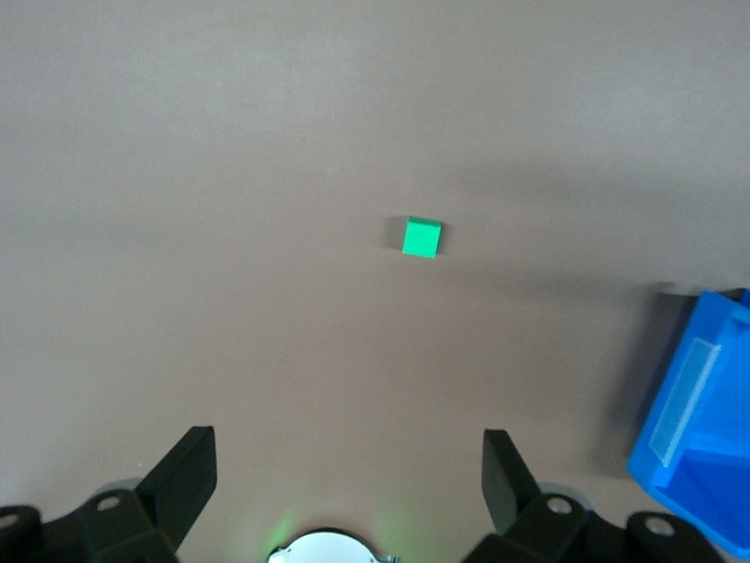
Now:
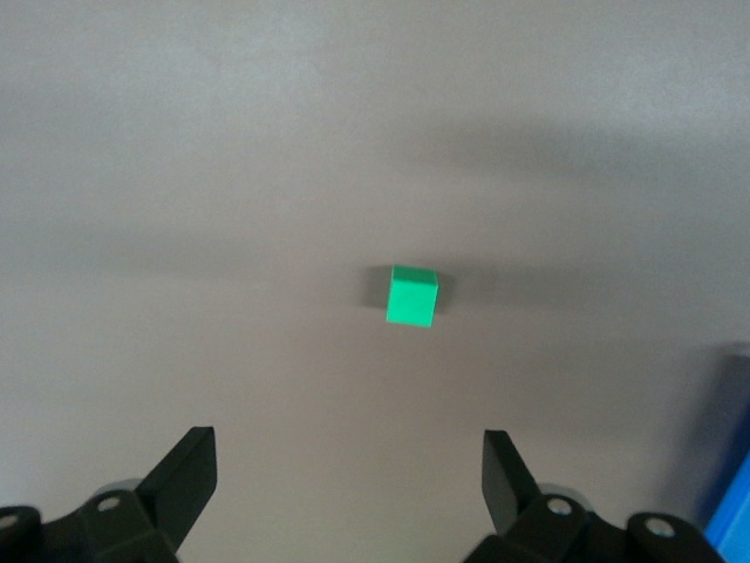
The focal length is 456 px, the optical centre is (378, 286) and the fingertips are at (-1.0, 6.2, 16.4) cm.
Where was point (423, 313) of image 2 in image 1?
[429, 247]
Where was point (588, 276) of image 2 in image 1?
[555, 229]
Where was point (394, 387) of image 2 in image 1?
[405, 309]
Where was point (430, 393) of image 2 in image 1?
[433, 316]
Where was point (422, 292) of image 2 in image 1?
[429, 231]
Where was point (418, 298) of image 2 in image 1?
[426, 236]
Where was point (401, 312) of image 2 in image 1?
[413, 246]
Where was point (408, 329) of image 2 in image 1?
[417, 258]
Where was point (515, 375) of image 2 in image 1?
[497, 303]
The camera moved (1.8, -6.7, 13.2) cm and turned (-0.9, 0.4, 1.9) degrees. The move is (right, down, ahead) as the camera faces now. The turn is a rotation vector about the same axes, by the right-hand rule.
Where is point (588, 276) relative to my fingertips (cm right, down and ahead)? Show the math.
Match in image 1: (555, 229)
Lens distortion: small
Corrected for the turn = (555, 229) rotated by (0.9, -0.4, -1.9) degrees = (550, 216)
Parallax in y = 216 - 276 = -60 px
Pixels from centre = 216 - 286 = -70 px
Depth = (focal length * move down - pixels from centre * move ahead) / parallax = (456 * (-6.7) - (-70) * 13.2) / (-60) = (-3055.2 - (-924)) / (-60) = -2131.2 / (-60) = 35.5 cm
Right of the camera ≈ 16.5 cm
Down from the camera ≈ -0.8 cm
Offset = (right, down, depth) - fingertips = (16.5, -0.8, 35.5) - (-1.0, 6.2, 16.4) = (17.5, -7.0, 19.1) cm
Between the fingers? no
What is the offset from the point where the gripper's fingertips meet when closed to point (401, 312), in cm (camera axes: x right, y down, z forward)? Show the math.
Match in image 1: (413, 246)
Lens distortion: small
Corrected for the turn = (413, 246) rotated by (0.9, -0.4, -1.9) degrees = (408, 238)
Parallax in y = 238 - 312 = -74 px
Pixels from centre = 238 - 286 = -48 px
Depth = (focal length * move down - pixels from centre * move ahead) / parallax = (456 * (-6.7) - (-48) * 13.2) / (-74) = (-3055.2 - (-633.6)) / (-74) = -2421.6 / (-74) = 32.7 cm
Right of the camera = (x - centre x) * depth / focal length = (401 - 378) * 32.7 / 456 = 1.6 cm
Down from the camera = (y - centre y) * depth / focal length = (312 - 286) * 32.7 / 456 = 1.9 cm
Offset = (right, down, depth) - fingertips = (1.6, 1.9, 32.7) - (-1.0, 6.2, 16.4) = (2.6, -4.3, 16.3) cm
Between the fingers? no
